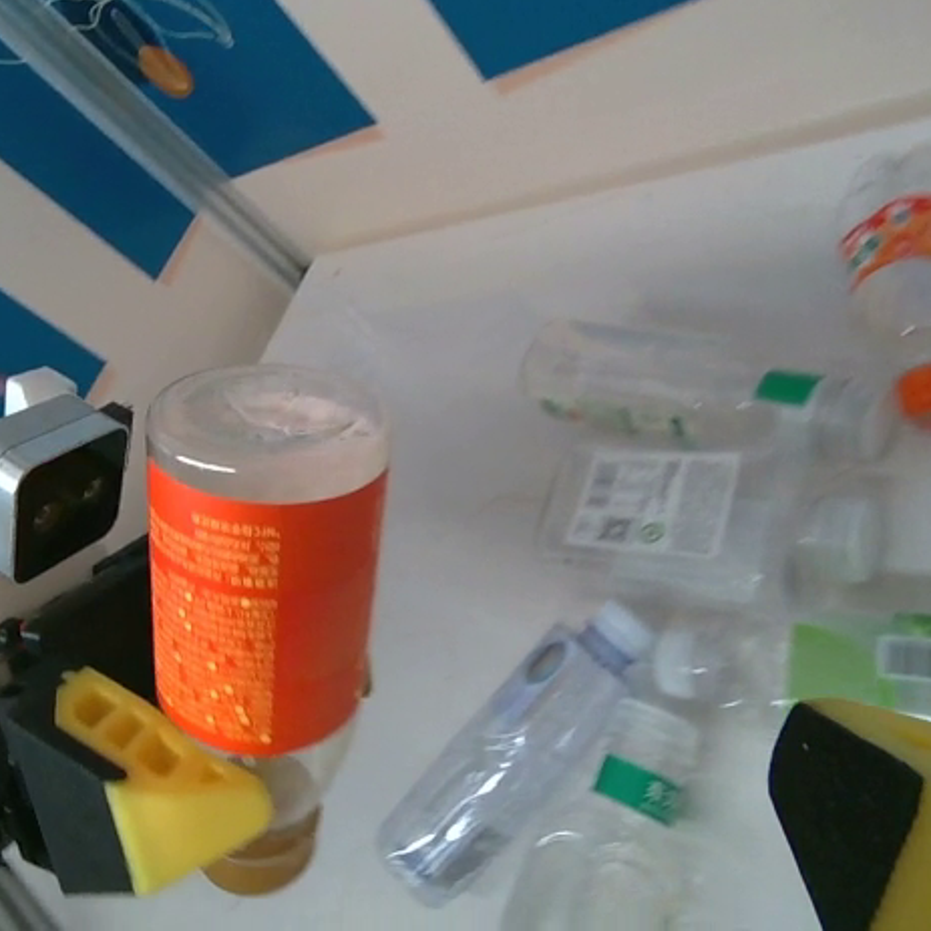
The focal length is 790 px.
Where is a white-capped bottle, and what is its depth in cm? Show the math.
Location: (650, 387)
Edge pixels: (521, 370), (894, 416)
Size in the image = √((894 − 521)² + (416 − 370)²) = 376 px
Real size ≈ 20.6 cm
Depth = focal length × real size / size in the image = 790 × 20.6 / 376 = 43.3 cm
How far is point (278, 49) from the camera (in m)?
0.679
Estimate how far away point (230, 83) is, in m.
0.744
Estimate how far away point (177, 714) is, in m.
0.201
